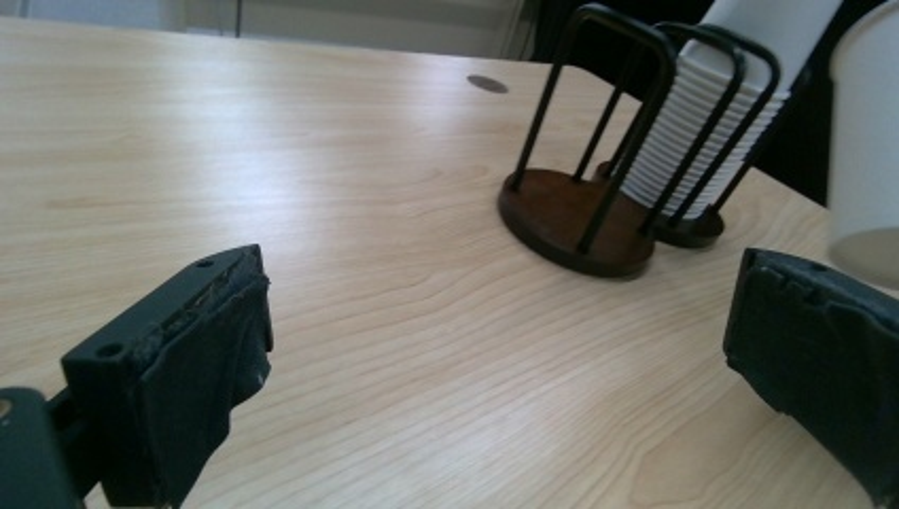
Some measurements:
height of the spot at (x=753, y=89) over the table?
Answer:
0.11 metres
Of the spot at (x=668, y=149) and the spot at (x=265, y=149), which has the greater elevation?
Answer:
the spot at (x=668, y=149)
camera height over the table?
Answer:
0.15 metres
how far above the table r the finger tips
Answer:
0.08 metres
